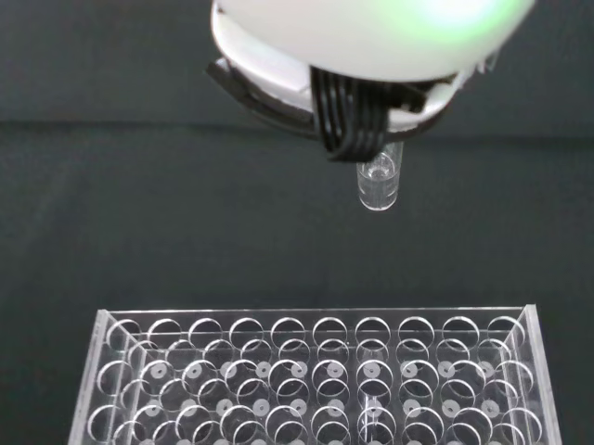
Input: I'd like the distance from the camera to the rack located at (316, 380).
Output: Maybe 36.3 centimeters.
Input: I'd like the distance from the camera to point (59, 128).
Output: Maybe 51.5 centimeters.
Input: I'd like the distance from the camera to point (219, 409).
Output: Maybe 35.7 centimeters.
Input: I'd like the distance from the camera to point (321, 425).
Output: Maybe 35.0 centimeters.
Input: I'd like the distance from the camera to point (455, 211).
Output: Maybe 43.1 centimeters.
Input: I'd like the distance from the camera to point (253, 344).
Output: Maybe 36.3 centimeters.
